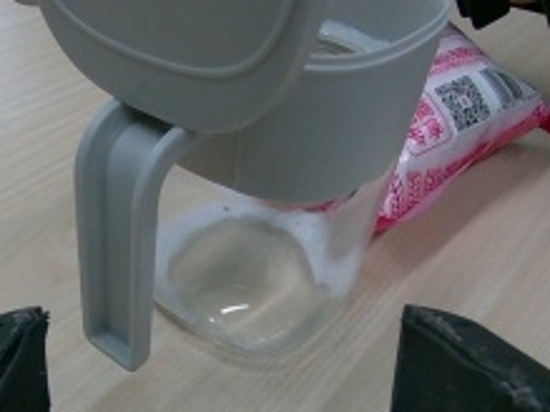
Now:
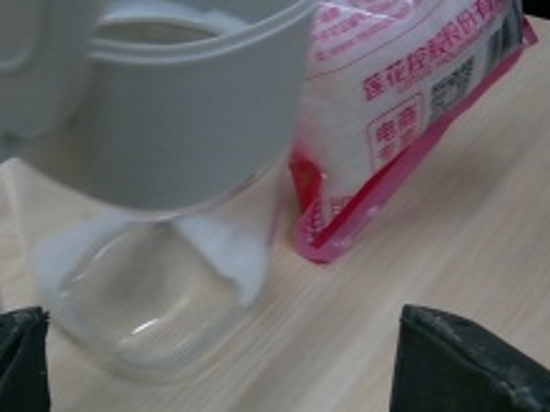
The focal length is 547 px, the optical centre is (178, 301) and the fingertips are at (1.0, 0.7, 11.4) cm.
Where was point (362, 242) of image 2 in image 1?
[442, 239]
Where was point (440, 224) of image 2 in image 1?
[515, 223]
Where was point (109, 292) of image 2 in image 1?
[210, 281]
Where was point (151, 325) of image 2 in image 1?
[254, 313]
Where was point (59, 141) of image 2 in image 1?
[228, 139]
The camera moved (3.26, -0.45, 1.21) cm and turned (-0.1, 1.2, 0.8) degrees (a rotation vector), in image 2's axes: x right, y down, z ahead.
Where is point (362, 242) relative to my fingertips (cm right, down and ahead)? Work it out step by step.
In image 1: (442, 239)
Lens distortion: small
With the camera's turn undone = (442, 239) rotated by (0.1, -1.2, -0.8) degrees = (427, 235)
Disparity in x = 427 - 362 = 65 px
Pixels from centre = 427 - 178 = 249 px
Depth = (focal length × move right - pixels from centre × move ahead) / disparity = (547 × 3.26 - 249 × 1.21) / 65 = (1783.22 - 301.29) / 65 = 1481.93 / 65 = 22.8 cm
Right of the camera = (x - centre x) × depth / focal length = (362 - 178) × 22.8 / 547 = 7.7 cm
Down from the camera = (y - centre y) × depth / focal length = (242 - 301) × 22.8 / 547 = -2.5 cm
From the fingertips = (right, down, depth) - fingertips = (7.7, -2.5, 22.8) - (1.0, 0.7, 11.4) = (6.7, -3.2, 11.4) cm
If I closed now, would that point be between the fingertips? no
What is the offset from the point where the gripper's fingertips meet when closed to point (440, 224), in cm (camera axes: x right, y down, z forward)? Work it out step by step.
In image 1: (515, 223)
Lens distortion: small
With the camera's turn undone = (515, 223) rotated by (0.1, -1.2, -0.8) degrees = (498, 218)
Disparity in x = 498 - 440 = 58 px
Pixels from centre = 498 - 178 = 320 px
Depth = (focal length × move right - pixels from centre × move ahead) / disparity = (547 × 3.26 - 320 × 1.21) / 58 = (1783.22 - 387.2) / 58 = 1396.02 / 58 = 24.1 cm
Right of the camera = (x - centre x) × depth / focal length = (440 - 178) × 24.1 / 547 = 11.5 cm
Down from the camera = (y - centre y) × depth / focal length = (224 - 301) × 24.1 / 547 = -3.4 cm
From the fingertips = (right, down, depth) - fingertips = (11.5, -3.4, 24.1) - (1.0, 0.7, 11.4) = (10.5, -4.1, 12.7) cm
If I closed now, would that point be between the fingertips? no
